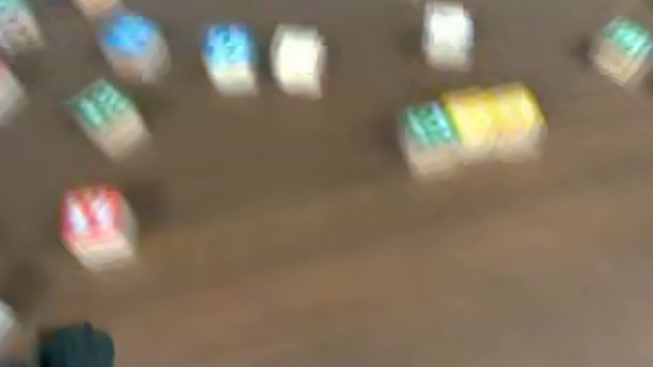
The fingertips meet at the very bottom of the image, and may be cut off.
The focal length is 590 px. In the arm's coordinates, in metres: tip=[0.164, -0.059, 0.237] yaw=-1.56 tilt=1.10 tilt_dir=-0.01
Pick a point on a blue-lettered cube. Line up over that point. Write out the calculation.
Blue-lettered cube: pixel (228, 41)
Going straight down, the gripper lands: below the image
Gap right in the image ~ -0.120 m
Gap up in the image ~ 0.290 m
Image right, in the arm's axes = (cos(yaw), sin(yaw)) = (cos(-1.56), sin(-1.56)) = (0.011, -1.000)
Image up, in the arm's axes = (-sin(yaw), cos(yaw)) = (1.000, 0.011)
Move = gap right * image right + gap up * image up = -0.120 * (0.011, -1.000) + 0.290 * (1.000, 0.011) = (0.289, 0.123) m
New position = tip + move = (0.164, -0.059) + (0.289, 0.123) = (0.453, 0.064) m
Distance to move = sqrt(0.289**2 + 0.123**2) = 0.314 m
Lined up already (within 0.02 m)? 0.314 >= 0.02, so no
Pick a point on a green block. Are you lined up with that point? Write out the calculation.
Green block: pixel (427, 121)
Going straight down, the gripper lands: below the image
Gap right in the image ~ 0.026 m
Gap up in the image ~ 0.224 m
Image right, in the arm's axes = (cos(yaw), sin(yaw)) = (cos(-1.56), sin(-1.56)) = (0.011, -1.000)
Image up, in the arm's axes = (-sin(yaw), cos(yaw)) = (1.000, 0.011)
Move = gap right * image right + gap up * image up = 0.026 * (0.011, -1.000) + 0.224 * (1.000, 0.011) = (0.224, -0.024) m
New position = tip + move = (0.164, -0.059) + (0.224, -0.024) = (0.388, -0.083) m
Distance to move = sqrt(0.224**2 + (-0.024)**2) = 0.225 m
Lined up (within 0.02 m)? 0.225 >= 0.02, so no
